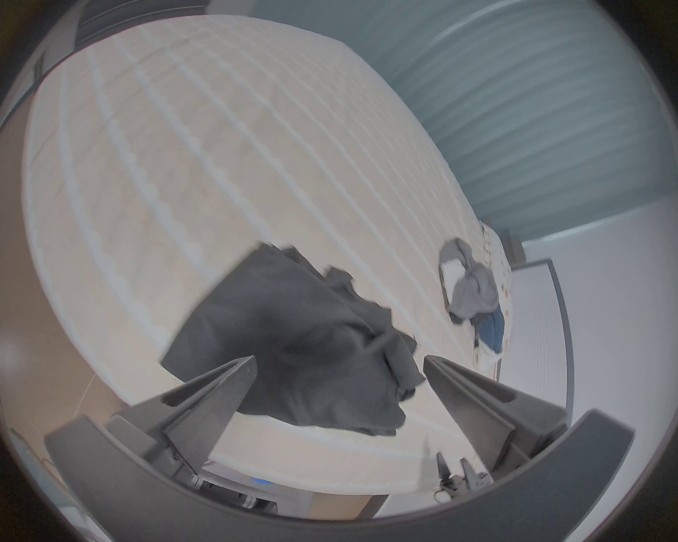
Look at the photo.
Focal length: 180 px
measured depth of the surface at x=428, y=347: 35.3 cm.
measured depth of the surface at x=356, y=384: 20.0 cm.
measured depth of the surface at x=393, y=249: 33.8 cm.
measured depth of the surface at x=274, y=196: 21.6 cm.
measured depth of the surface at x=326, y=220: 25.7 cm.
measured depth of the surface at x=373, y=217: 32.4 cm.
